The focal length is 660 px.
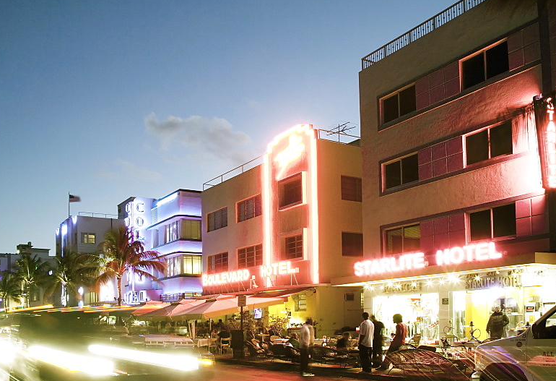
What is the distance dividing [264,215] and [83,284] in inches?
1722

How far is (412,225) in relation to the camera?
2595 cm

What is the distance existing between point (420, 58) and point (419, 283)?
8.78m

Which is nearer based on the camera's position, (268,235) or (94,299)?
(268,235)

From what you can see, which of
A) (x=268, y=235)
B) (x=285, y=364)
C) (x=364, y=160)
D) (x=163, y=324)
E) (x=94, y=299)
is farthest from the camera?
(x=94, y=299)

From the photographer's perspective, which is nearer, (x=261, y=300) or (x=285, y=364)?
(x=285, y=364)

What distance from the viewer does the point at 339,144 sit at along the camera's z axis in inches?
1299

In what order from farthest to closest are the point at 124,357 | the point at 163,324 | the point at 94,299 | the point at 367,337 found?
the point at 94,299 > the point at 163,324 > the point at 367,337 > the point at 124,357

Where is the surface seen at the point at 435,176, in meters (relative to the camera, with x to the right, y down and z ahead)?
(5.90, -0.54, 24.68)

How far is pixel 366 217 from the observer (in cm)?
2849

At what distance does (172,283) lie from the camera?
167ft

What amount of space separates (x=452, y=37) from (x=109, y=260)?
128ft

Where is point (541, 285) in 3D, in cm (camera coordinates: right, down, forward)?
(796, 287, 2006)

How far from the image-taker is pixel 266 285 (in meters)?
35.0

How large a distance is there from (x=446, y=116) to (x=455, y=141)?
1.11 meters

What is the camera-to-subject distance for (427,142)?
25251 mm

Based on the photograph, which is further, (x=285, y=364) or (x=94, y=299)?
(x=94, y=299)

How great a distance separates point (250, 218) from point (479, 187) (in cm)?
1767

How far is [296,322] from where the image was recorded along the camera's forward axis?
110 feet

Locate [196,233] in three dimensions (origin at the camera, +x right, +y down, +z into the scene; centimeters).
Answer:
(-635, 333, 5148)

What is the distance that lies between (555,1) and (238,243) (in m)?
26.3

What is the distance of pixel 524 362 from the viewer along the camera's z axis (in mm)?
10840

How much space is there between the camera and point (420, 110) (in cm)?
2565
